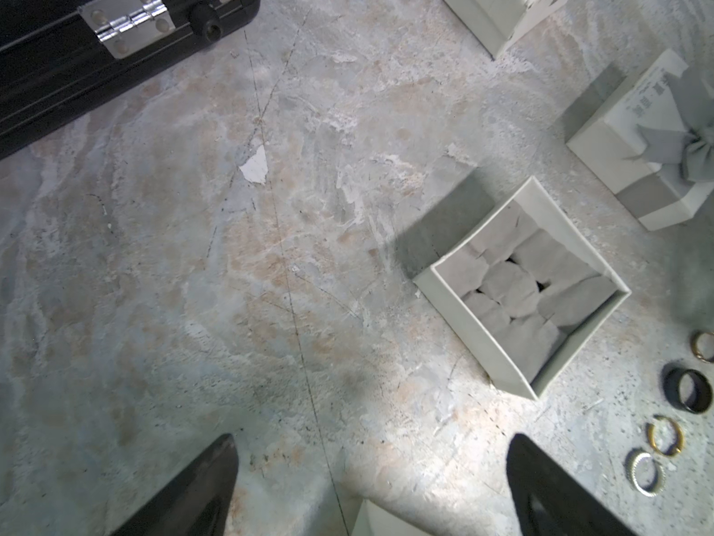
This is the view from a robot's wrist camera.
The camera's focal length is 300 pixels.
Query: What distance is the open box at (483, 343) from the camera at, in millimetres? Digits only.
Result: 140
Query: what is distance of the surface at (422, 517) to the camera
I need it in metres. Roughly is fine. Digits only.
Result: 0.15
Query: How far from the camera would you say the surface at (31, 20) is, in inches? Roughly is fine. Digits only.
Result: 5
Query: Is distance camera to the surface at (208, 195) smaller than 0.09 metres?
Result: Nope.
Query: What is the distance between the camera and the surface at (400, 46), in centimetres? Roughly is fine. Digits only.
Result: 19
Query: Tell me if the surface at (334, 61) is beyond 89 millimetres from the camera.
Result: Yep.
